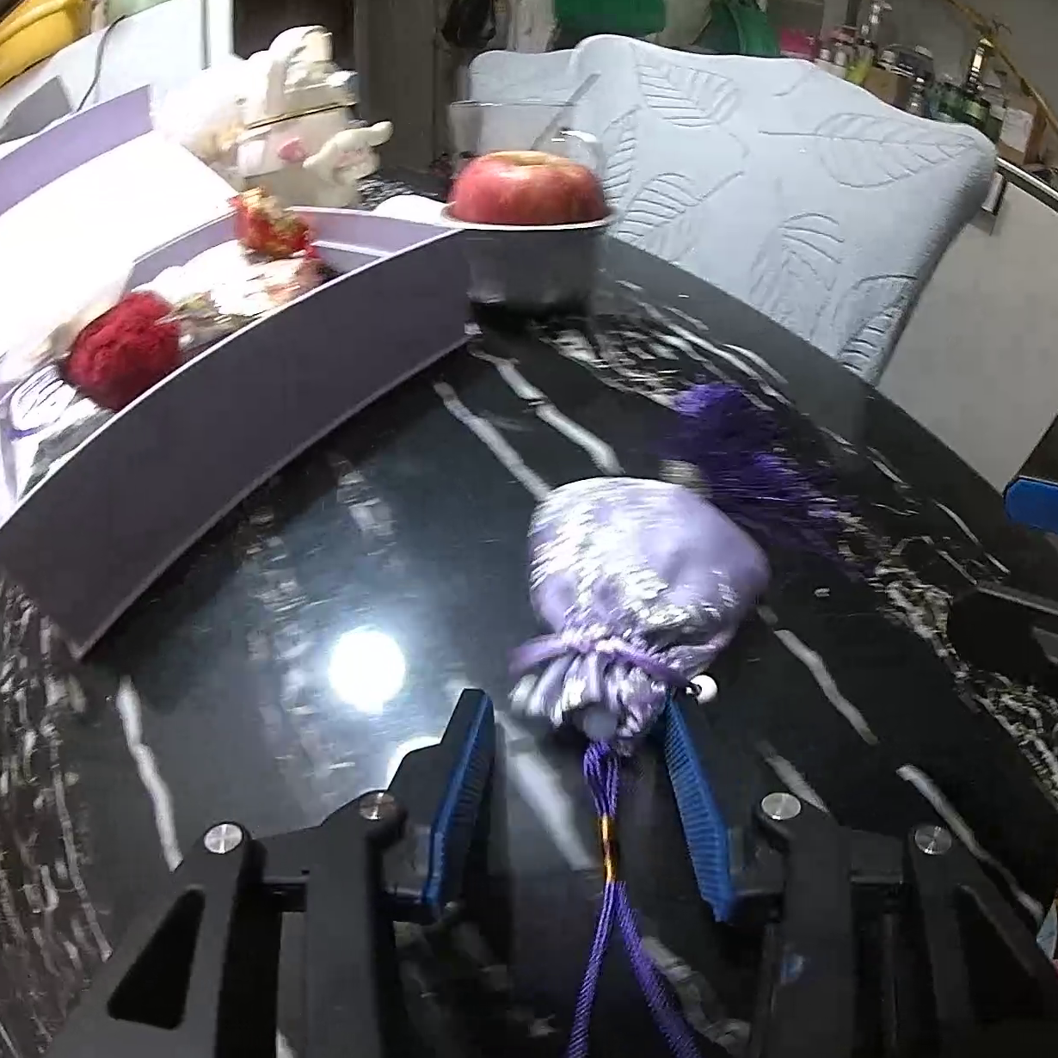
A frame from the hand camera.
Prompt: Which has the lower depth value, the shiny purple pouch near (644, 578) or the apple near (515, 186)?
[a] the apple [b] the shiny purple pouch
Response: b

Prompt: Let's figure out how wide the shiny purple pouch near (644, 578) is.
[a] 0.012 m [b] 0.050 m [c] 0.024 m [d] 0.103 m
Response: b

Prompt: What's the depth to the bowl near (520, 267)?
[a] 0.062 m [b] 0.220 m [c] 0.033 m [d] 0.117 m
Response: b

